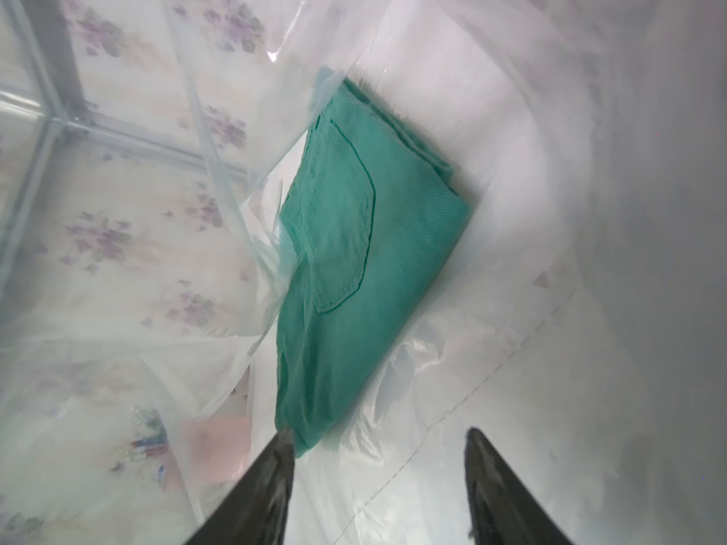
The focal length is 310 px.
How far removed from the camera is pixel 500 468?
7.4 cm

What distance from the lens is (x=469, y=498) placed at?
94 mm

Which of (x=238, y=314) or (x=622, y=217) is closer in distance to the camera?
(x=622, y=217)

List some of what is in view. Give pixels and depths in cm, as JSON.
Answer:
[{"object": "teal green trousers", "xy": [359, 236], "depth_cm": 23.0}]

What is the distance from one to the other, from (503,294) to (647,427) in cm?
6.3

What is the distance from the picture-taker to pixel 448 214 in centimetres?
16.2

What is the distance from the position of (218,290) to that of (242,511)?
67.8 cm

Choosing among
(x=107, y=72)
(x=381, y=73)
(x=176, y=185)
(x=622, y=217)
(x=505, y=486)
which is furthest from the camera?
(x=176, y=185)

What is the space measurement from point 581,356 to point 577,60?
0.111 meters

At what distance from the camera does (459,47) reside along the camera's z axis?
0.611 ft

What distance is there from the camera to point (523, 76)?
0.144m

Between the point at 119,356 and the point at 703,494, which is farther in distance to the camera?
the point at 119,356

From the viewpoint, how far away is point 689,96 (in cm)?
9.1

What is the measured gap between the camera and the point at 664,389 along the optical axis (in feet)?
0.288

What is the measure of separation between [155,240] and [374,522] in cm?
65.8

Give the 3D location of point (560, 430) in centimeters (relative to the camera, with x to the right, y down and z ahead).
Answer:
(7.3, 5.4, 11.1)

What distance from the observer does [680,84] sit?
9.3 cm

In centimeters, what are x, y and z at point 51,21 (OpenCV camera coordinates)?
(-45.5, -34.1, 45.9)
